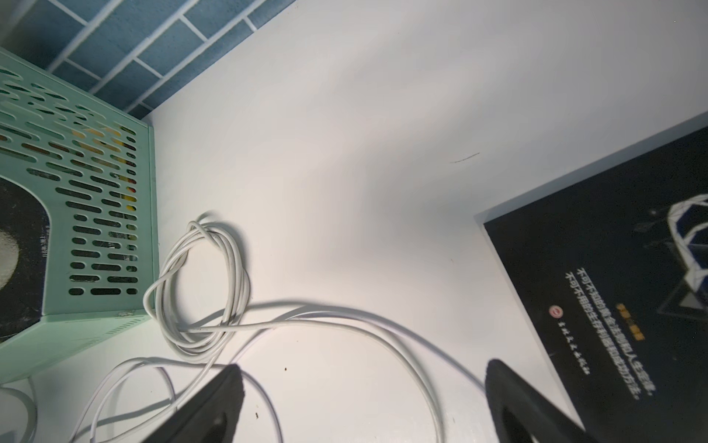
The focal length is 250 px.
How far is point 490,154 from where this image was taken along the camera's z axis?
7.52 inches

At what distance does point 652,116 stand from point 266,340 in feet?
1.079

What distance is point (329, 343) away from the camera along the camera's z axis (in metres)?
0.209

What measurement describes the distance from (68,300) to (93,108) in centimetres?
22.0

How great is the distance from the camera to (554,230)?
15.6cm

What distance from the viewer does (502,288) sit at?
171 millimetres

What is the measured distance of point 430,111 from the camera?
0.218 metres

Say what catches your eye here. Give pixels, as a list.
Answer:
- coiled white cable [199,292]

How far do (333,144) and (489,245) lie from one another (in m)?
0.165

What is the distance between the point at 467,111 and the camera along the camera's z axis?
0.205 m

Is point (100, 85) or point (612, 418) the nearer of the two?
point (612, 418)

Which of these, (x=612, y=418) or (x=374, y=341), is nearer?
(x=612, y=418)

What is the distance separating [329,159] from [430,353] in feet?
0.597

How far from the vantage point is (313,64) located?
0.930ft

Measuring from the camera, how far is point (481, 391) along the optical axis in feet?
0.535

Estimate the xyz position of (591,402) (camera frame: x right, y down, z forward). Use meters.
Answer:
(0.128, 0.088, 0.135)

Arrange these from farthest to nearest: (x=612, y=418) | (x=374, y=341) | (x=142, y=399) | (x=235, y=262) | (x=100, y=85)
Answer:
(x=100, y=85) → (x=142, y=399) → (x=235, y=262) → (x=374, y=341) → (x=612, y=418)

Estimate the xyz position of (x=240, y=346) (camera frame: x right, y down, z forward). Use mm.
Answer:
(-115, 107, 243)
